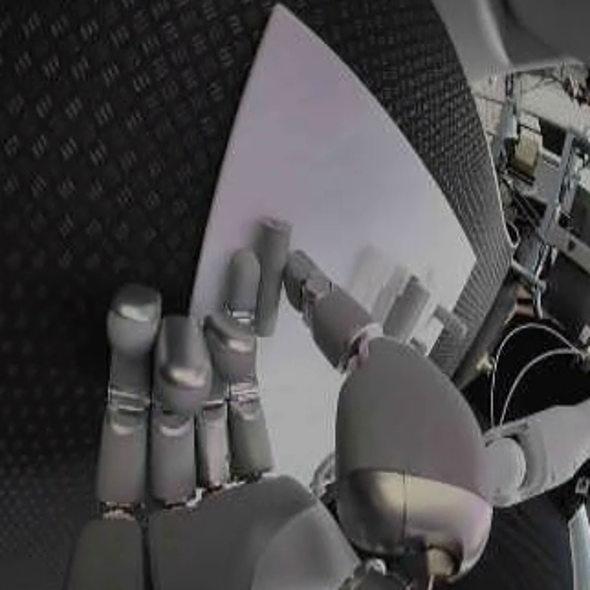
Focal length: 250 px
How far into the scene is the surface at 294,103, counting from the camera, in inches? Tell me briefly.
The estimated depth of the surface at 294,103 from the camera is 4.2 inches.

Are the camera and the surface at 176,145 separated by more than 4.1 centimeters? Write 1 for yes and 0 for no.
1

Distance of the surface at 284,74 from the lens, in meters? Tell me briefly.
The camera is separated from the surface at 284,74 by 0.097 meters.

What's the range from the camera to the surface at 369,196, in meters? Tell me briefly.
The depth of the surface at 369,196 is 0.155 meters.

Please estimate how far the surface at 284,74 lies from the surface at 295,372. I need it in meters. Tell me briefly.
Going straight from the surface at 284,74 to the surface at 295,372 covers 0.156 meters.

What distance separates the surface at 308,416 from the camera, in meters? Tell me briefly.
In this image, the depth of the surface at 308,416 is roughly 0.228 meters.

